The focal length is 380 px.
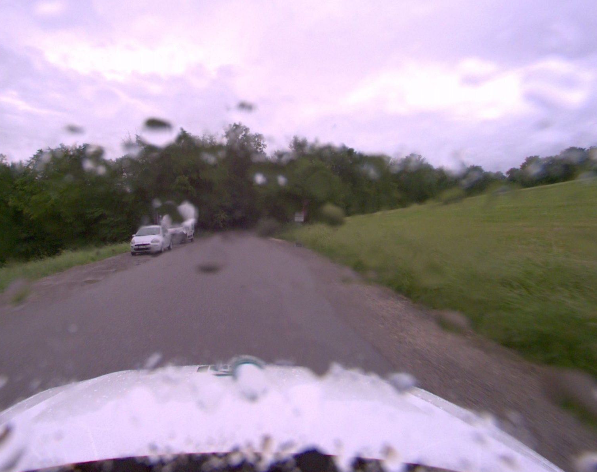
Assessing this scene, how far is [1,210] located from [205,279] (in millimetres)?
49205

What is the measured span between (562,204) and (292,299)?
63.3 ft

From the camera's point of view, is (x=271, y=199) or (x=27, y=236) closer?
(x=271, y=199)

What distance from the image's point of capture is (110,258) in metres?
17.3

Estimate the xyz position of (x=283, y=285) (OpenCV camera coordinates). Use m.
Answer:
(-0.40, 1.10, 8.78)

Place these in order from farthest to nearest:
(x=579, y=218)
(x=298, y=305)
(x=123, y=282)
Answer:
(x=579, y=218), (x=123, y=282), (x=298, y=305)

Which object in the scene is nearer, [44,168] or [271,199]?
[271,199]

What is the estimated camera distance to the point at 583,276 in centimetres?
639

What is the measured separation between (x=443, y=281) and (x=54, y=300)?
7.36m

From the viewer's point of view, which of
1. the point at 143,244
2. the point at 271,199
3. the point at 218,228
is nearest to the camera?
the point at 143,244

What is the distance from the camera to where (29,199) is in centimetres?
4336

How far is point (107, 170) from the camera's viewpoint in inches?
2007

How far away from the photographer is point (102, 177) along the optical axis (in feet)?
149

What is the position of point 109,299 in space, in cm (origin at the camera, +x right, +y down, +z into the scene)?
(-365, 121, 687)

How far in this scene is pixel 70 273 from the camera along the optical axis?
11.6 m

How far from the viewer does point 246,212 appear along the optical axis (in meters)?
69.0

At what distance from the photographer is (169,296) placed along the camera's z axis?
7202 millimetres

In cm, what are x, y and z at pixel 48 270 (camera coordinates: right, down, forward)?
(-885, 124, 1218)

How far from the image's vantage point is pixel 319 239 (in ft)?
76.1

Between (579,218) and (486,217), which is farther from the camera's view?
(486,217)

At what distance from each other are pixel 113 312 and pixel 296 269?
6580mm

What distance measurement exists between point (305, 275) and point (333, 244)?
766 cm

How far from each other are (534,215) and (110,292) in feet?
59.1
